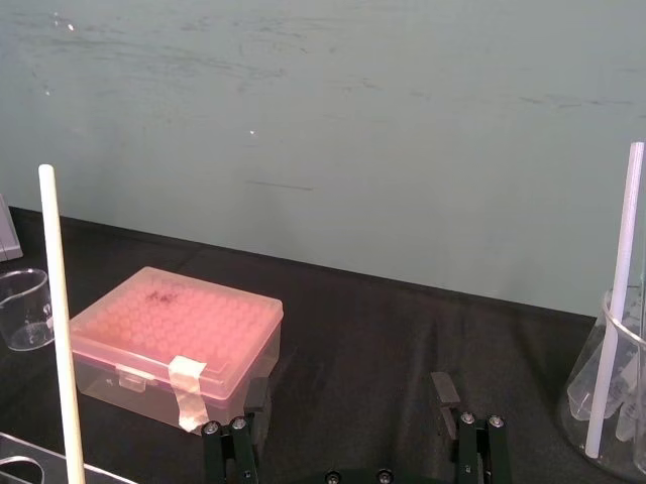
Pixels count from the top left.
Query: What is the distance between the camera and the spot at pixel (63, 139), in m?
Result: 0.765 m
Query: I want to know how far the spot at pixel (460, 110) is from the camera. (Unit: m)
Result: 0.575 m
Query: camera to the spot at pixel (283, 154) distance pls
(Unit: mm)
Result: 672 mm
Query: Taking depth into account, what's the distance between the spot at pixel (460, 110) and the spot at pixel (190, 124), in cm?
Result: 44.7 cm
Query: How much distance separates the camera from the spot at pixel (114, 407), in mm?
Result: 255 mm
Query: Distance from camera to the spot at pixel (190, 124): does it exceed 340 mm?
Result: yes
